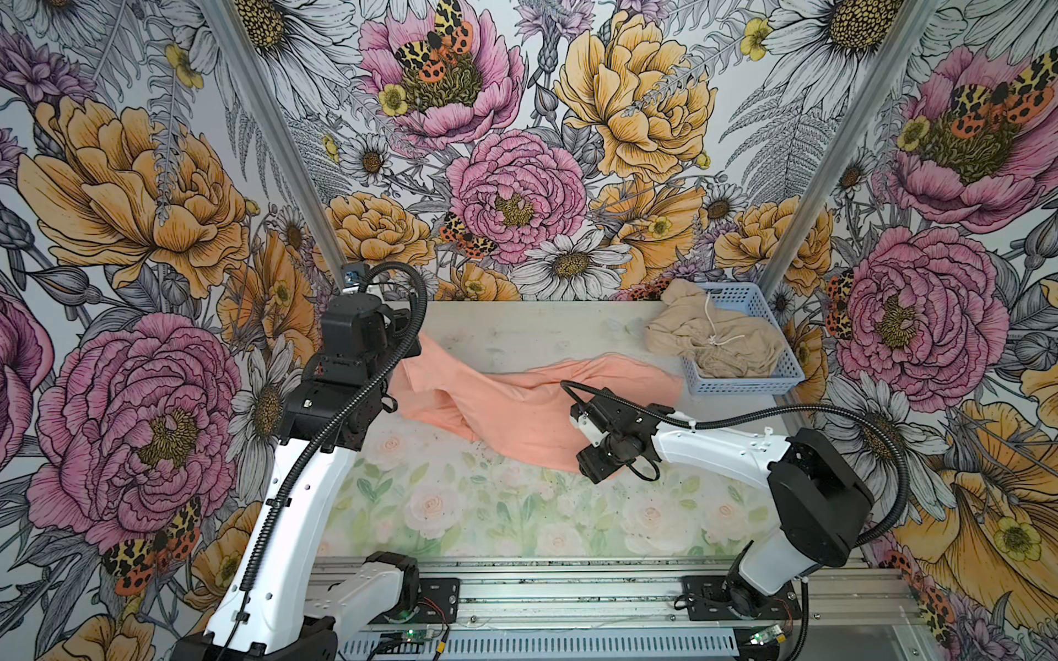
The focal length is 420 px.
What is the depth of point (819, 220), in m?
1.006
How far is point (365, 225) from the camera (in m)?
1.068
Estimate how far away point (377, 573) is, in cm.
61.8
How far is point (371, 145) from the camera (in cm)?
92.0
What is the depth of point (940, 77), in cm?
70.4
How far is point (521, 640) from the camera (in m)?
0.719
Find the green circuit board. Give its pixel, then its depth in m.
(408, 635), 0.720 m
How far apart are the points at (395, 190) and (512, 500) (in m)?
0.762
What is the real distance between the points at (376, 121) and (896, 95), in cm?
102.1
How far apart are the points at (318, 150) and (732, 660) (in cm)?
127.6
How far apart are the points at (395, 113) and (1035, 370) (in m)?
1.149
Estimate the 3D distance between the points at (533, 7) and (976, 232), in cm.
81.3
